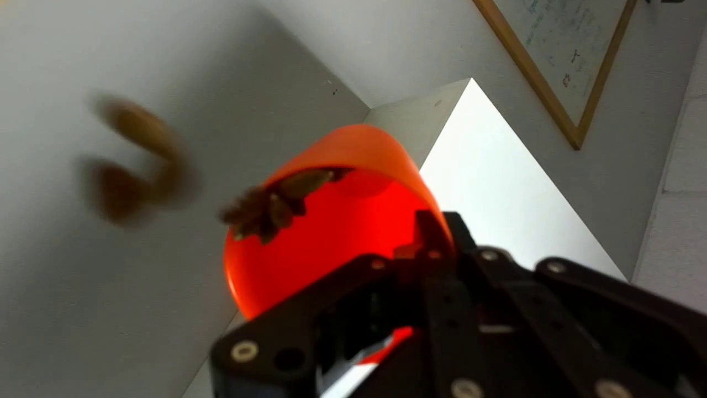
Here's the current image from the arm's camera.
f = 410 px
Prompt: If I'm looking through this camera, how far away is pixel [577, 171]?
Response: About 1.521 meters from the camera.

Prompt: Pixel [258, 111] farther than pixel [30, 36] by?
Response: It's 0.209 meters farther away.

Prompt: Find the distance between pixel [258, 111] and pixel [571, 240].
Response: Looks like 0.733 meters.

